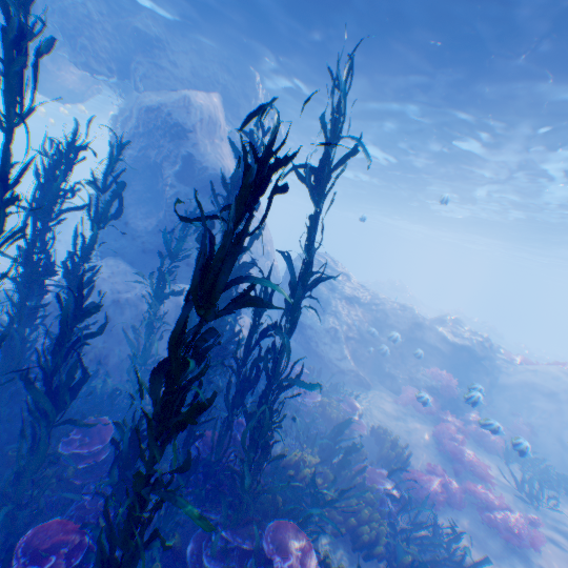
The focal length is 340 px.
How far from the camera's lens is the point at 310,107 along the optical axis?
1718 centimetres

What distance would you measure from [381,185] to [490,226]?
13800 mm

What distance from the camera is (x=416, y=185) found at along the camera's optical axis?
26.9 m

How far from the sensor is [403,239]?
78516mm

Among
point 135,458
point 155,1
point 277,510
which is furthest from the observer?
point 155,1

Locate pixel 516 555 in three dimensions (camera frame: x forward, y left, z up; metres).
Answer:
(8.65, -5.75, -6.69)

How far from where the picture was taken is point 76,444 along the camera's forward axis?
6.63m

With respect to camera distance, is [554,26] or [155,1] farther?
[155,1]

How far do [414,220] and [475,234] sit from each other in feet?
24.6

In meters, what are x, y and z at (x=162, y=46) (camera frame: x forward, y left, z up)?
(12.79, 4.78, 9.35)

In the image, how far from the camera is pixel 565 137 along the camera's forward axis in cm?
1307

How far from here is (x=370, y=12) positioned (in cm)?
923

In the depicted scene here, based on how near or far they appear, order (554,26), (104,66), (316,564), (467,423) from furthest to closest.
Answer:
(467,423) > (104,66) > (554,26) > (316,564)

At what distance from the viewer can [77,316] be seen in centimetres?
502

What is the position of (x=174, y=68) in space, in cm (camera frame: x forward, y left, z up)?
(1313, 442, 867)

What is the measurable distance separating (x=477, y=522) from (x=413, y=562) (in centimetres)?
320

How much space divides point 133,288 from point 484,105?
14795 mm

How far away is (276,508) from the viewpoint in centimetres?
571

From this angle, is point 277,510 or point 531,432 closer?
point 277,510

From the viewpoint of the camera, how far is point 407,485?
9.78 metres

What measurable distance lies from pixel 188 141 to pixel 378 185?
2329 centimetres

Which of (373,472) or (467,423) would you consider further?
(467,423)

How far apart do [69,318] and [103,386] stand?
4270 millimetres
